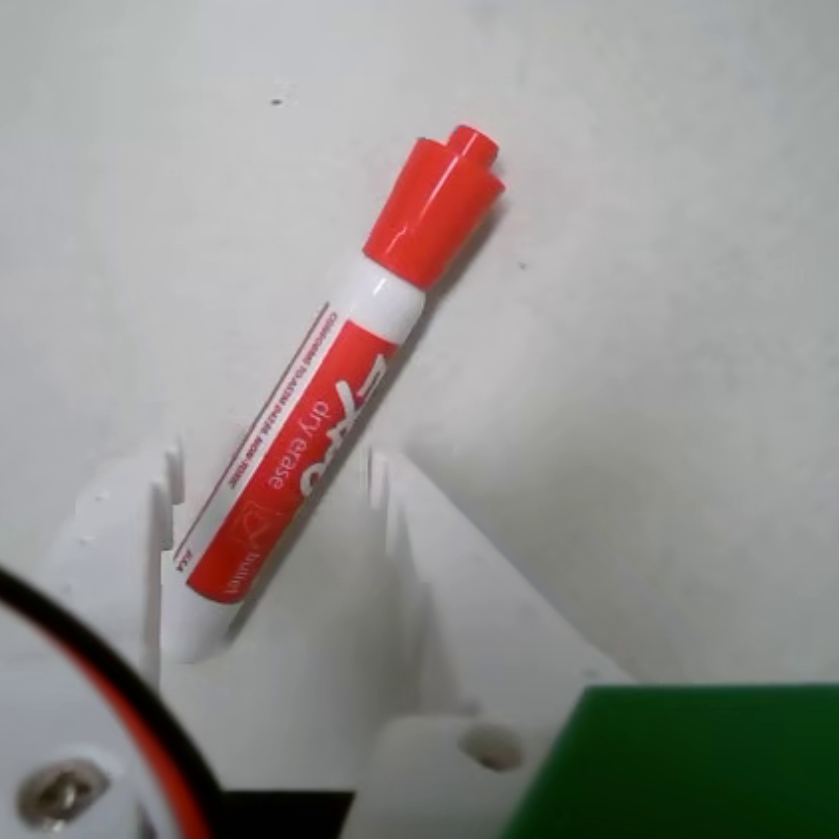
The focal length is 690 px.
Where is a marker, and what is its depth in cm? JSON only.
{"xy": [446, 187], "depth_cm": 12.0}
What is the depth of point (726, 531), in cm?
14.1
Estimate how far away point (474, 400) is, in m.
0.141
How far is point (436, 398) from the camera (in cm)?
14.2
